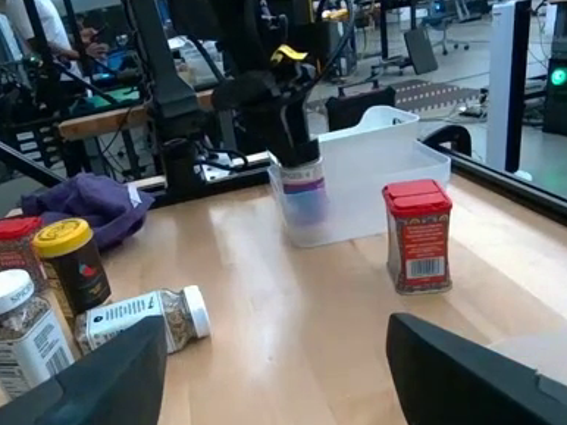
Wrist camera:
If this photo were rotated 90 degrees counterclockwise, would the jar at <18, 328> end up nearer the bottom or top? -> bottom
If this image were displayed normally, would the jar show up on the left or right half? -> left
Would shoving the red-capped container at <419, 205> rightward bring it closer to the middle of the picture? -> no
